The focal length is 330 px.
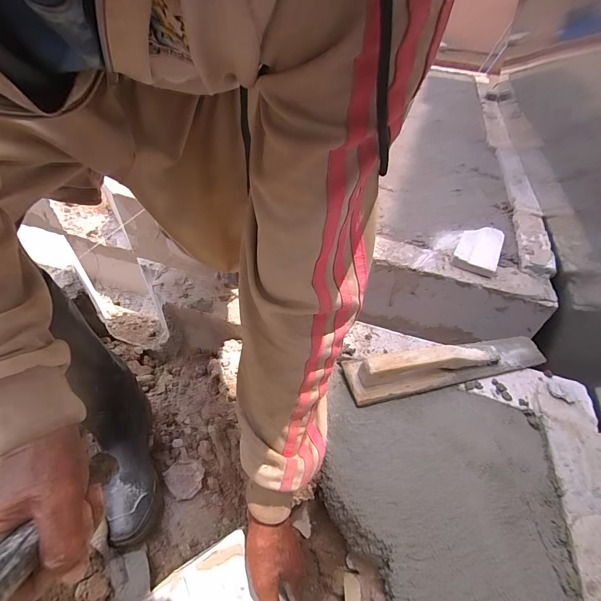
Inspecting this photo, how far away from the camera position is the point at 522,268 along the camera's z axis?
2.735 feet

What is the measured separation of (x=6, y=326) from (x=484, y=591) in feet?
1.868

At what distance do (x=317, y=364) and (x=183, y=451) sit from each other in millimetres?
455

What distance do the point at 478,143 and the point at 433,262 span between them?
0.982m

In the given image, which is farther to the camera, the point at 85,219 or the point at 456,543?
the point at 85,219

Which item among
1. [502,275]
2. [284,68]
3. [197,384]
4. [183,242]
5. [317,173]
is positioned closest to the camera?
[284,68]

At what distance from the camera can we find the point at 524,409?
56.7 cm

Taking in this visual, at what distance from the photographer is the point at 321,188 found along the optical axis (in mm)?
218

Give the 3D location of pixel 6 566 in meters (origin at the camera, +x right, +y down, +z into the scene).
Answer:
(-0.172, 0.156, 0.190)

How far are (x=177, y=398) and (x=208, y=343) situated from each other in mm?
140

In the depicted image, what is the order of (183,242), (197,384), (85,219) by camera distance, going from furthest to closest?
(85,219) → (197,384) → (183,242)

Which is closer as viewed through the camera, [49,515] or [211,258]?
[49,515]

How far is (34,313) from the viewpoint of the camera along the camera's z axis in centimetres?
29.3

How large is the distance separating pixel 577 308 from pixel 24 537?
3.273 ft

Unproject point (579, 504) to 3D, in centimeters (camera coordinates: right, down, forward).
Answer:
(38.6, 28.3, 46.0)

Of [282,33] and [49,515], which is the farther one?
[49,515]

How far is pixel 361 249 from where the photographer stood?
0.286 meters

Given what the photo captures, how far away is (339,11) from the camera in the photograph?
14.9cm

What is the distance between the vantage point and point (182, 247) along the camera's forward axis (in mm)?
605

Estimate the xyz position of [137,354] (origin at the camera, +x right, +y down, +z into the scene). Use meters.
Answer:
(-0.391, 0.131, 0.798)

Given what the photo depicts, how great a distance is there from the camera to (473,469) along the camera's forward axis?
484mm

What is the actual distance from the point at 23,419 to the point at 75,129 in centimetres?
35.5

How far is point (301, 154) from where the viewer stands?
0.205 meters
